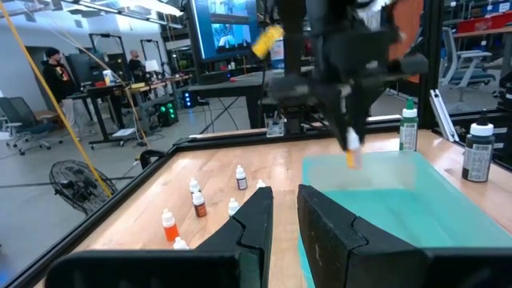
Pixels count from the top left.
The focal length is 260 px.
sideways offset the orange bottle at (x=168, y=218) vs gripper left 14.5 cm
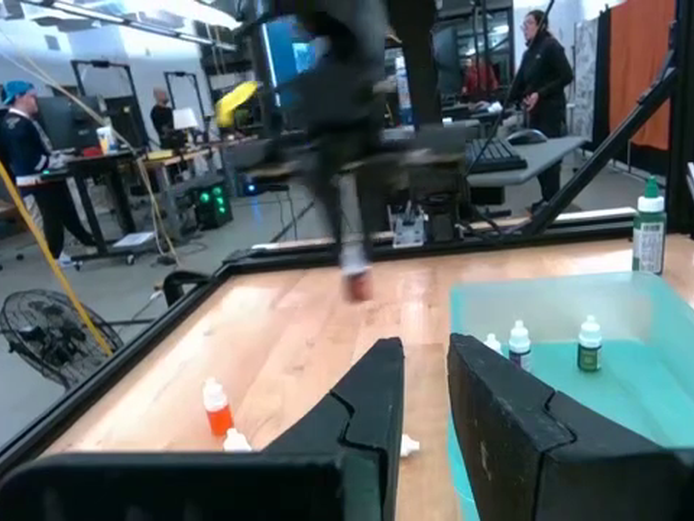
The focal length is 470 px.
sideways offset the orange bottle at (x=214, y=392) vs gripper left 14.6 cm
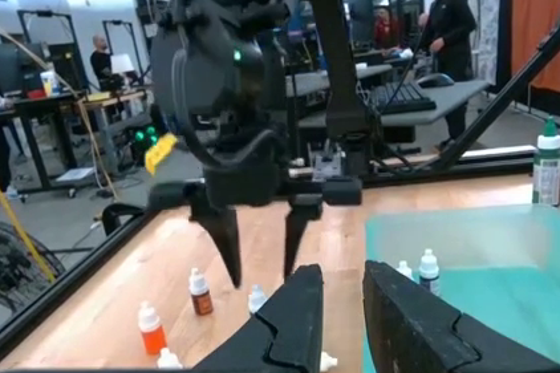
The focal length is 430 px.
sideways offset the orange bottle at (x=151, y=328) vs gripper left 14.3 cm
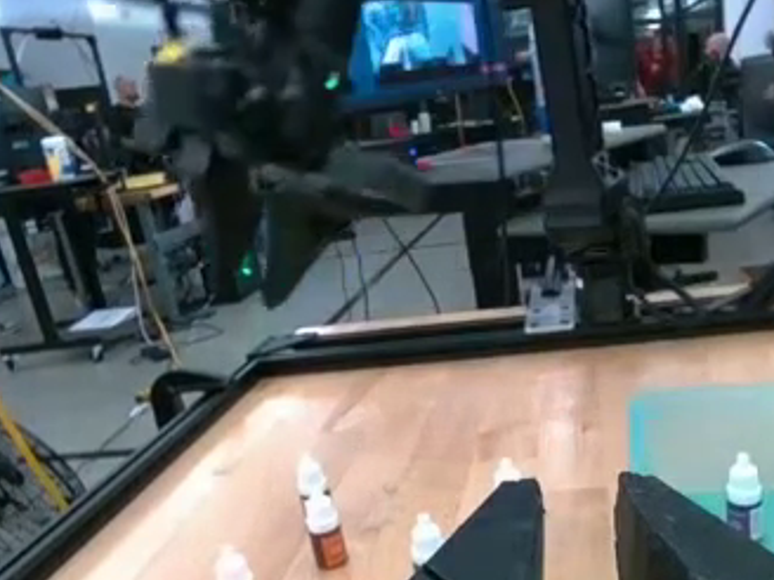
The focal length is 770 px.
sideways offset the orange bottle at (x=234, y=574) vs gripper left 14.5 cm
